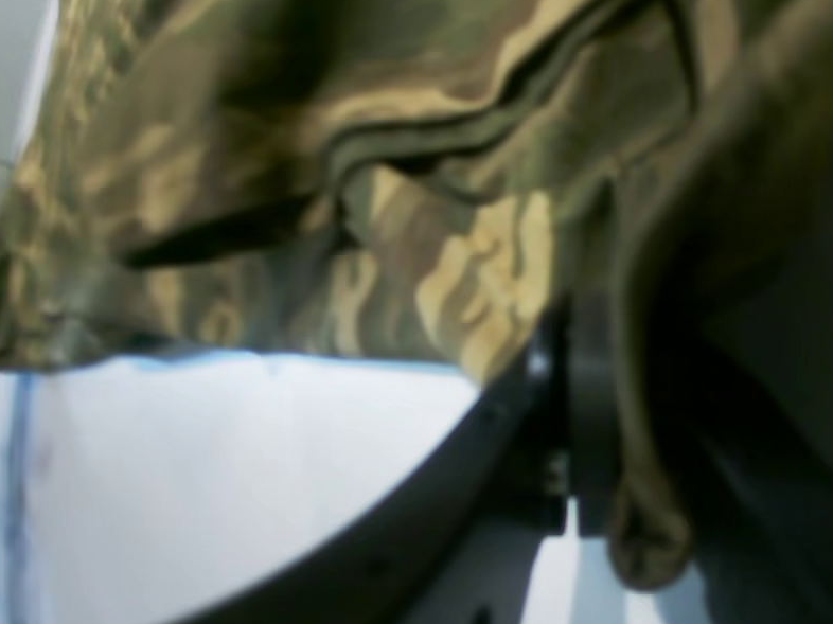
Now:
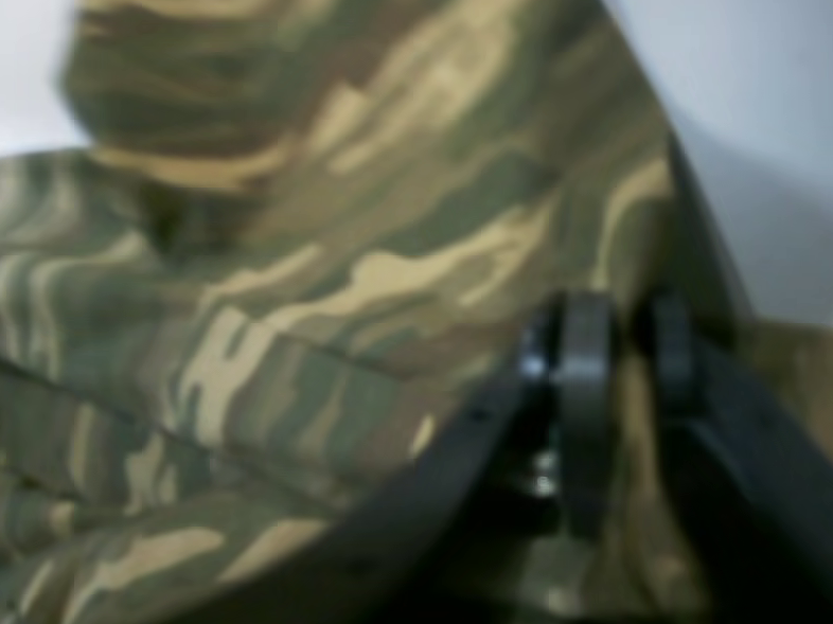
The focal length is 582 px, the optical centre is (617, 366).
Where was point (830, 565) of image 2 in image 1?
on the gripper
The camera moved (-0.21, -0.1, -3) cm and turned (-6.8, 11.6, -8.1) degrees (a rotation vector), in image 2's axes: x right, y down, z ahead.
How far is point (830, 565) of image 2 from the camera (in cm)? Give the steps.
Same point in image 1: it moves with the camera, so can't triangulate
Estimated depth ≈ 5.8 cm
